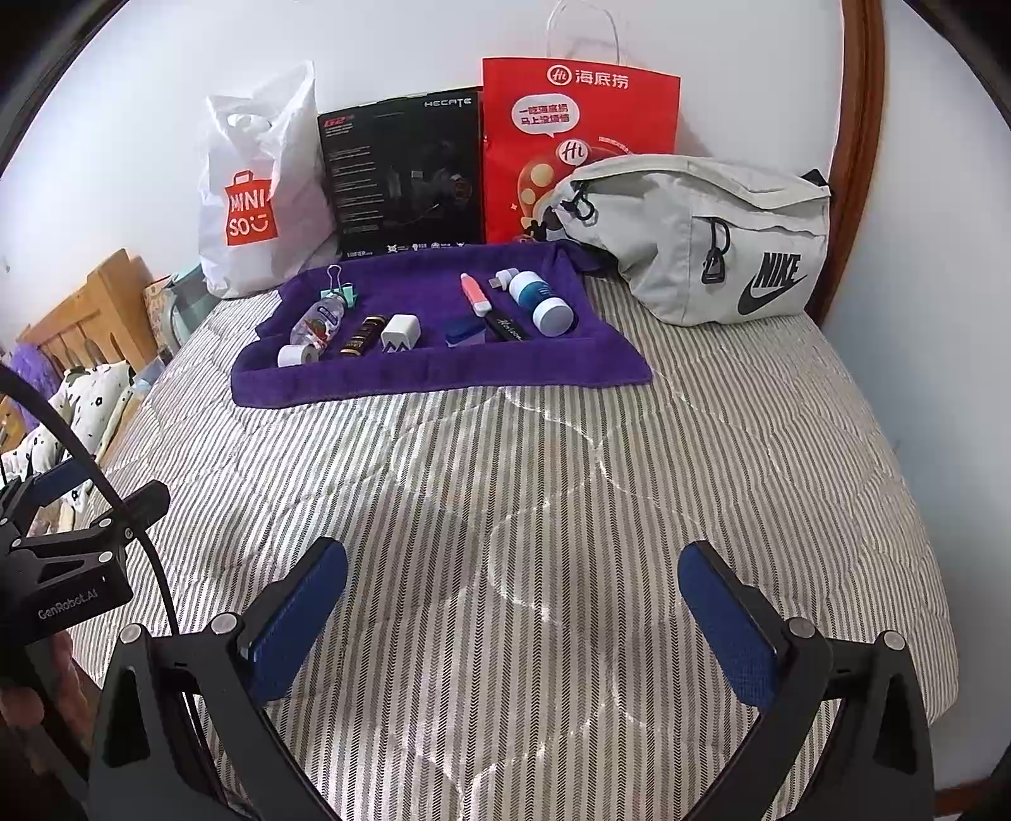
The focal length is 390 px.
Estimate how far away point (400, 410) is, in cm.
30.1
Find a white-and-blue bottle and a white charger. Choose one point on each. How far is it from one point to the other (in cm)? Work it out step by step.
White-and-blue bottle: pixel (539, 302), depth ≈ 34.2 cm
White charger: pixel (400, 331), depth ≈ 32.5 cm
Offset in the image plane ≈ 12.7 cm
Depth offset = 34.2 − 32.5 = 1.7 cm
Straight-line distance = √(offset in the image plane² + depth offset²) = √(12.7² + 1.7²) = 12.8 cm
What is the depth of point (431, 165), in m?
0.385
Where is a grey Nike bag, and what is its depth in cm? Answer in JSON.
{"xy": [702, 242], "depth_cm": 30.4}
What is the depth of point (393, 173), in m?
0.391
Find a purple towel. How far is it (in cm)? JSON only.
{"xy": [405, 384], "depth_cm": 30.6}
